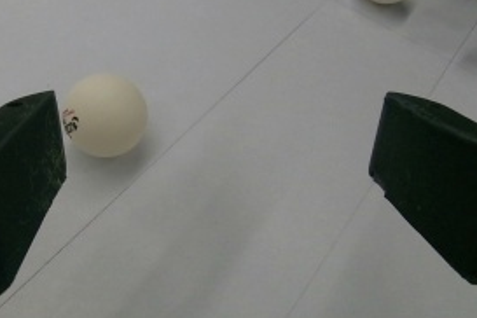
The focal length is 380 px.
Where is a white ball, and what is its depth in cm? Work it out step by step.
Pixel: (105, 114)
Endpoints: (105, 74), (105, 156)
Apparent size = 156 - 74 = 82 px
Real size ≈ 3.8 cm
Depth = focal length · real size / apparent size = 380 · 3.8 / 82 = 17.6 cm
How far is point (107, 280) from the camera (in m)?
0.159
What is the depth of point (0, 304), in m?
0.150
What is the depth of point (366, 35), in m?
0.255
